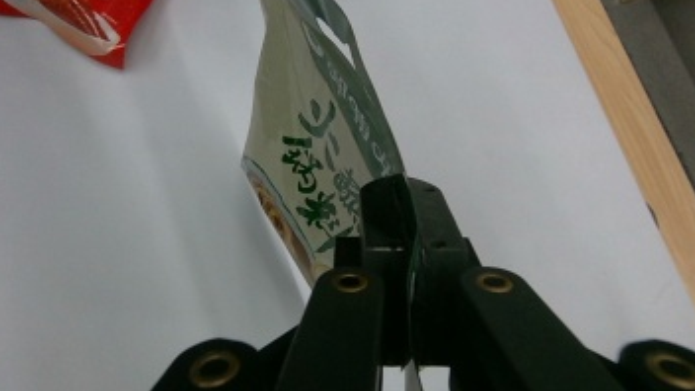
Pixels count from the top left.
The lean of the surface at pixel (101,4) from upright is 75 degrees.
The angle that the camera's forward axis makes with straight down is 19 degrees.
